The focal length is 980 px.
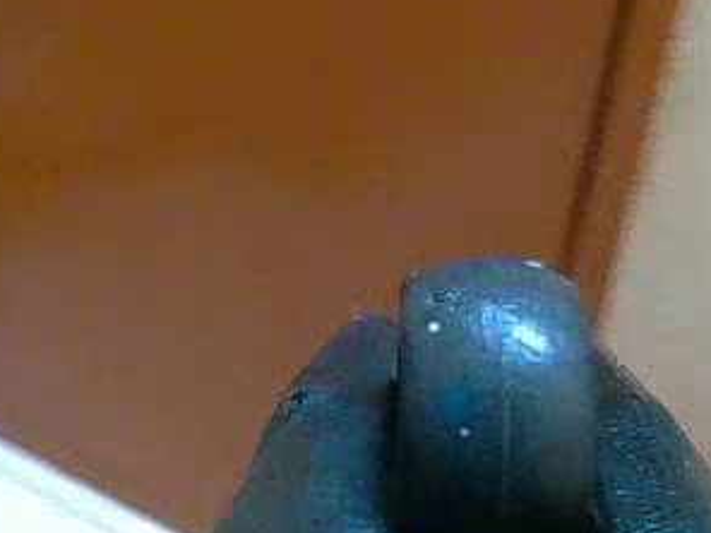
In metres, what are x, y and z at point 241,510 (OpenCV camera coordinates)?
(-0.008, 0.017, 0.067)

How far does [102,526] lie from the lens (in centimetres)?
110.2

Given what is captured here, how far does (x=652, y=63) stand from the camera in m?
0.625

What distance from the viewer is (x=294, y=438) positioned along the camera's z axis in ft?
0.236

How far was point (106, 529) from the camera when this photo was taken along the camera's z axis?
109.7 centimetres

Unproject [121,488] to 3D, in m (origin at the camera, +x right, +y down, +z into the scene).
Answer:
(-0.265, 0.252, 1.104)

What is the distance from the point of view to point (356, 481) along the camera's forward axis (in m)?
0.066

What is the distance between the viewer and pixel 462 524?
65mm

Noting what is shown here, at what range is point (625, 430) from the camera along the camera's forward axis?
7.1 centimetres

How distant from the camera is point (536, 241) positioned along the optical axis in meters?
0.720

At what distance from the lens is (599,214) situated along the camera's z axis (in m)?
0.687

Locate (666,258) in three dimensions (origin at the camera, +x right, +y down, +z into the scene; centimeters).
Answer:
(21.5, -0.6, 66.8)
